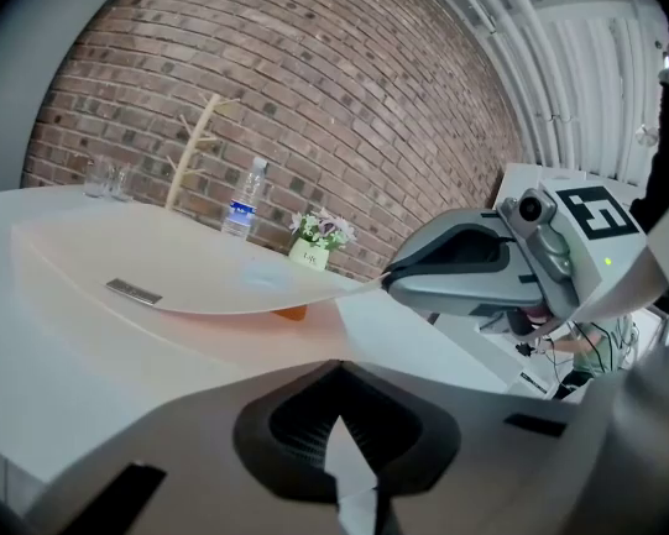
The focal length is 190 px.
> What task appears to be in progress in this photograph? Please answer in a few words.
Handling a thin, pale sheet
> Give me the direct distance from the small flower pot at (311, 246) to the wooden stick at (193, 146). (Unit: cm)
42.1 cm.
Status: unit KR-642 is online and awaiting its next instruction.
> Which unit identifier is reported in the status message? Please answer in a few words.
Unit KR-642
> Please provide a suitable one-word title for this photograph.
Robotics
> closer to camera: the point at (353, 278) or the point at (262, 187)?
The point at (262, 187).
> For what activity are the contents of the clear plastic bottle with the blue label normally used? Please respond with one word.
Drinking
